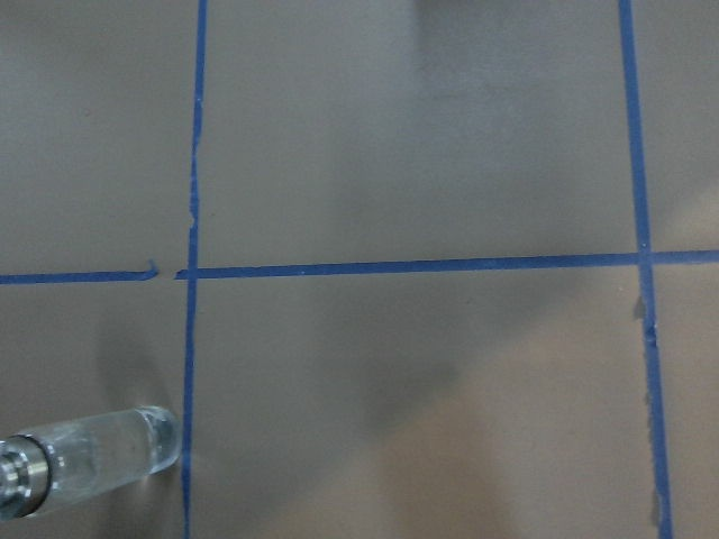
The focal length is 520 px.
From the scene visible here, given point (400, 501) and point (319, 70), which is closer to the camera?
point (400, 501)

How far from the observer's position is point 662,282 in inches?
16.31

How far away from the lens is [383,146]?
18.80 inches

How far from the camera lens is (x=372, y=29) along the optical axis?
493 mm

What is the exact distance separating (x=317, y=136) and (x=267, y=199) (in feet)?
0.250

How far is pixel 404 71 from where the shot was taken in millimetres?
481

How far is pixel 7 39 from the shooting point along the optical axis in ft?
1.937

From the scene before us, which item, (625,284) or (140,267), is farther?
(140,267)

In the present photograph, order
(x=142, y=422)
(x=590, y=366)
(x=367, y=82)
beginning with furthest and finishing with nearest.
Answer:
1. (x=367, y=82)
2. (x=142, y=422)
3. (x=590, y=366)

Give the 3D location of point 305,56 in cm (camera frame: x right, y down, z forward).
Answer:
(-5.4, -20.6, 50.5)

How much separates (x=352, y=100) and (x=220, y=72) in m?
0.143

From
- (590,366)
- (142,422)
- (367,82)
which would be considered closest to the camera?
(590,366)

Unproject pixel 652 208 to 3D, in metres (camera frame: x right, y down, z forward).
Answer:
(0.237, -0.048, 0.422)

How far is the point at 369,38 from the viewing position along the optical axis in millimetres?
493

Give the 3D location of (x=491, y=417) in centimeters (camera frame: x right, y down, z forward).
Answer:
(10.8, 12.4, 43.0)

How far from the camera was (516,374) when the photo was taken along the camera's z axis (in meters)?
0.430

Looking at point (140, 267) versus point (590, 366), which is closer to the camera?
point (590, 366)

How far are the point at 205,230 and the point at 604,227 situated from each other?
36.2 centimetres

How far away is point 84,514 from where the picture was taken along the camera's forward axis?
50.1cm

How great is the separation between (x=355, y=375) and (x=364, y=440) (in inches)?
2.20

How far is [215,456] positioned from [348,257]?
0.221 m

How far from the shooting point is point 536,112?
0.451 metres

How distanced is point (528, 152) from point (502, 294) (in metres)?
0.126
